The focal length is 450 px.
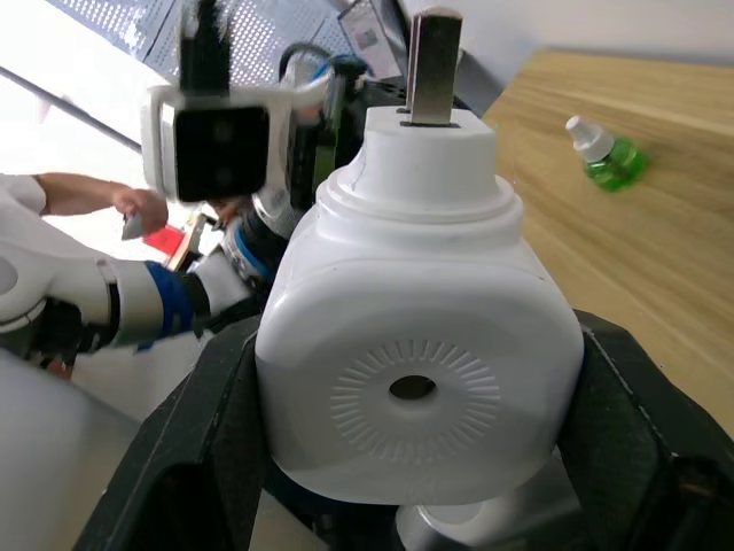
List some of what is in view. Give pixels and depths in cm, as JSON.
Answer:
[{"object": "white cap", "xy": [586, 132], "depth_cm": 38.4}]

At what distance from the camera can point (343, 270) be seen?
6.9 cm

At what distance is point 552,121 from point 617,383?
0.53m

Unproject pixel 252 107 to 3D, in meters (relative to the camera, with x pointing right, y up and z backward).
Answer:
(-0.049, 0.070, -0.187)

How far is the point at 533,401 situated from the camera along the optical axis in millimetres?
77

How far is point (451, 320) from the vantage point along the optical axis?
0.227 feet

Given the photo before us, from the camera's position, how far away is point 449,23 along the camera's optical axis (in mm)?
69

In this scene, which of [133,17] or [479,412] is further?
[133,17]

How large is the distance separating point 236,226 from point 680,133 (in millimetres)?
380

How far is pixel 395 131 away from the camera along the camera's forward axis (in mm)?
70

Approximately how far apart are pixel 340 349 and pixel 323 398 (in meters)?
0.01

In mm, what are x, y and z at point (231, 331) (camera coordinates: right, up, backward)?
(-26, -11, -84)

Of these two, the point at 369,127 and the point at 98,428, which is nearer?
the point at 369,127

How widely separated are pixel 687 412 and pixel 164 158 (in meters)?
0.18

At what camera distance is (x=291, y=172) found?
198 mm

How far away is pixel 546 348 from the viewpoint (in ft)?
0.23

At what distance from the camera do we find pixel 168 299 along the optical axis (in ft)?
1.13

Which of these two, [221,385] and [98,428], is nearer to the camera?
[221,385]
